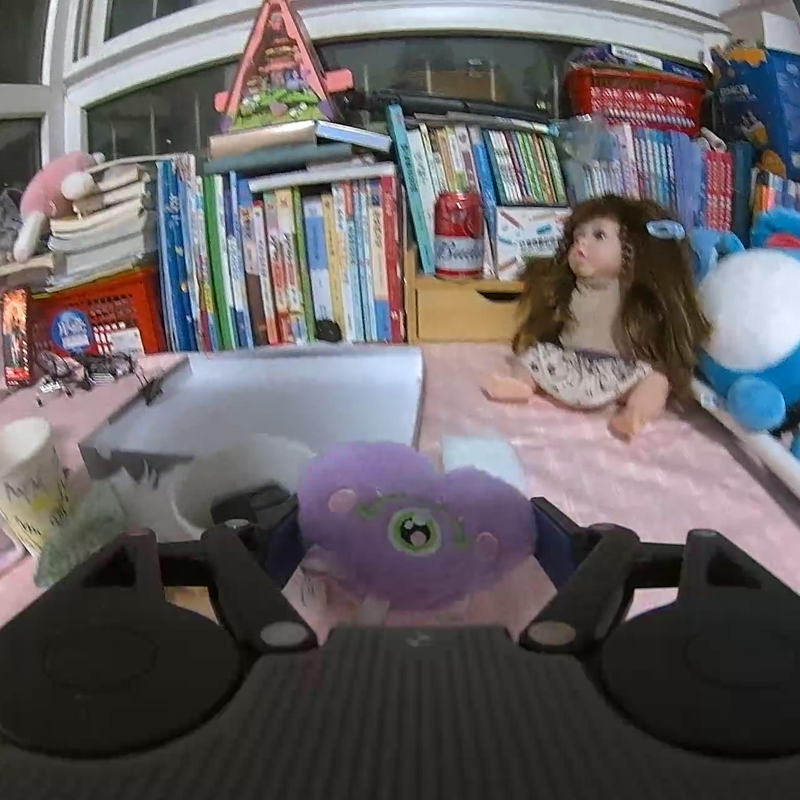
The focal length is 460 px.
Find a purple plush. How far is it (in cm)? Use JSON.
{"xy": [406, 534], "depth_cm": 11.4}
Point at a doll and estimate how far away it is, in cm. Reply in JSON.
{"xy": [615, 326], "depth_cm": 43.1}
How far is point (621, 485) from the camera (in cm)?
33.0
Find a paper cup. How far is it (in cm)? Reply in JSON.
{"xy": [30, 479], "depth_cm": 22.0}
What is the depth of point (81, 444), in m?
0.33
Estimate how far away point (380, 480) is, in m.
0.12
